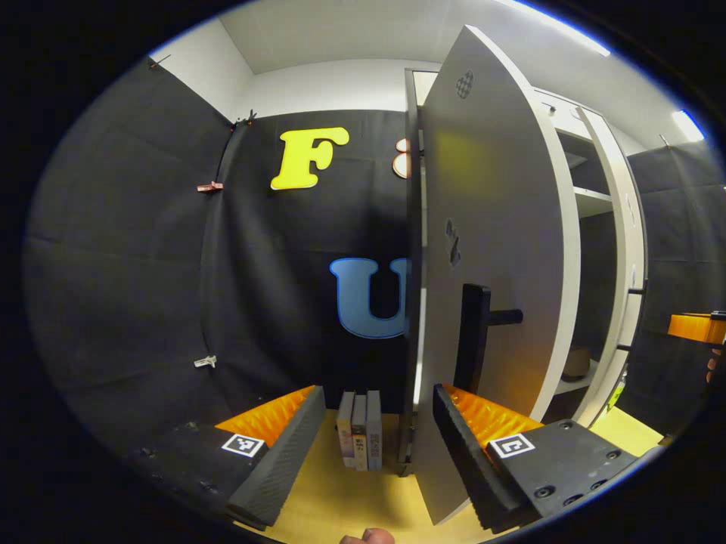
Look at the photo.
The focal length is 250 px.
Compare the depth of the spot at (218, 225) and the spot at (409, 279); which is closer to the camera?
spot at (409, 279)
Compare the depth of the spot at (432, 287) and the spot at (446, 140); which is closer to the camera?
spot at (446, 140)
Compare the depth of the spot at (271, 271) and the spot at (426, 211); which is closer to the camera?
spot at (426, 211)
